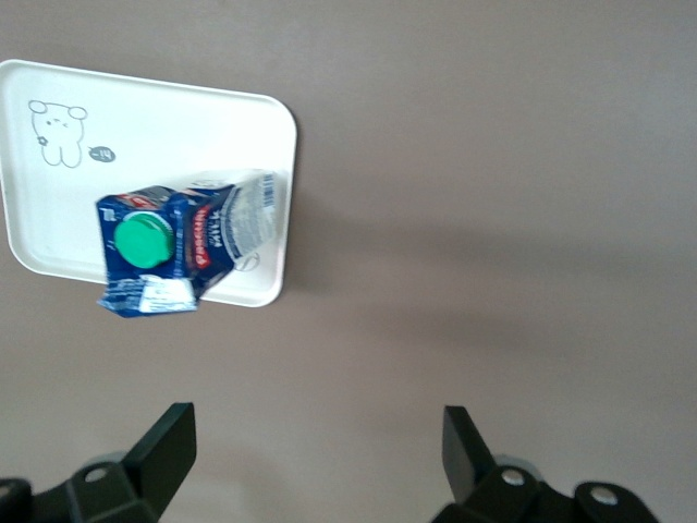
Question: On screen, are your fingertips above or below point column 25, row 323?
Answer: below

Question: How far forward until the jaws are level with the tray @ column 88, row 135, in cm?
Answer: 29.2 cm

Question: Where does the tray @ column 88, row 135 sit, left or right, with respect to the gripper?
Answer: left

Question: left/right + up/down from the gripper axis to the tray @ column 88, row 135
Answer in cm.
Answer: 25.9 cm left, 16.0 cm up

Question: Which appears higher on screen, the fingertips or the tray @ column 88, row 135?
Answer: the tray @ column 88, row 135

